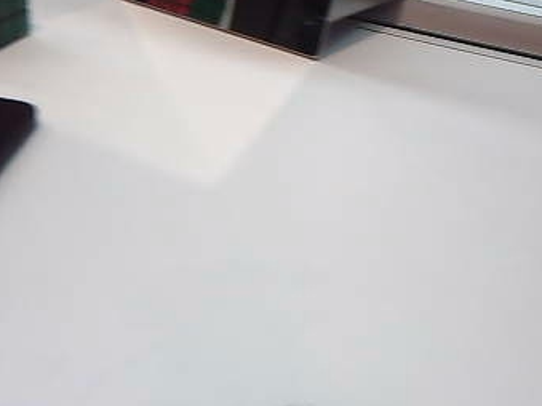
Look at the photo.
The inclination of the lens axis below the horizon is 35°.
